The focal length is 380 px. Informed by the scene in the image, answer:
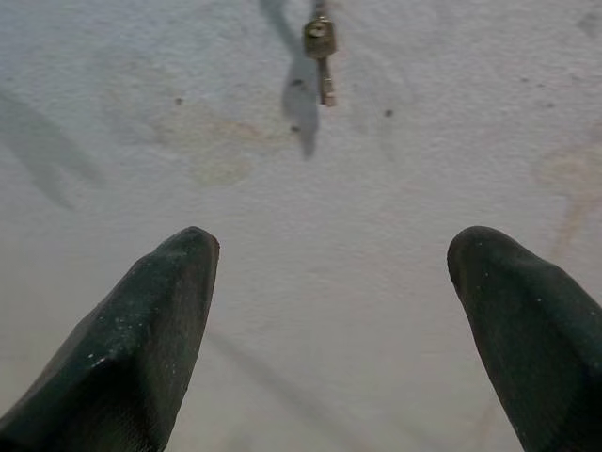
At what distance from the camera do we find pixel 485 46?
0.571 ft

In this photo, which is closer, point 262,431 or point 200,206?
point 200,206

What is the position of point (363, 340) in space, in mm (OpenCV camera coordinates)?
(54, 99, 309)

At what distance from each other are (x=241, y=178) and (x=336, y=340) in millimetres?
163

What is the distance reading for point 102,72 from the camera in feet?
0.658

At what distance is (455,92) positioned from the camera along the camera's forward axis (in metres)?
0.188

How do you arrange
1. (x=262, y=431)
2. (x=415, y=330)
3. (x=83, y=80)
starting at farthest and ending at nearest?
(x=262, y=431)
(x=415, y=330)
(x=83, y=80)

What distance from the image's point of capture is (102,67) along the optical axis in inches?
7.83

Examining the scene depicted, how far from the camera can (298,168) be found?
224mm

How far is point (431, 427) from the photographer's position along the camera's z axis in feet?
1.242

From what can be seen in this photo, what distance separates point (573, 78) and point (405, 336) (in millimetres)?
206

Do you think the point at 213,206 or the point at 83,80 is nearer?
the point at 83,80

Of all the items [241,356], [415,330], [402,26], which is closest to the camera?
[402,26]

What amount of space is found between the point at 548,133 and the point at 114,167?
24.8 cm

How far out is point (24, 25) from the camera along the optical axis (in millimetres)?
190

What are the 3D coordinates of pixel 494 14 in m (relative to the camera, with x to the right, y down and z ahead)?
(0.087, -0.090, 0.166)

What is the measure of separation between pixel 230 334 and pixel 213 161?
6.53 inches

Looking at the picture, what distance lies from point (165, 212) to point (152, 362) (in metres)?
0.204

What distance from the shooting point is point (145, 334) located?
61mm

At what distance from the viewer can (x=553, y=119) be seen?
0.622ft

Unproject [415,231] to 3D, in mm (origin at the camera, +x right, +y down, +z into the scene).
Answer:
(74, 8, 239)

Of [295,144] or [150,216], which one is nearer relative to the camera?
[295,144]

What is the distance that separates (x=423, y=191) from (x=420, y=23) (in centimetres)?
9.1
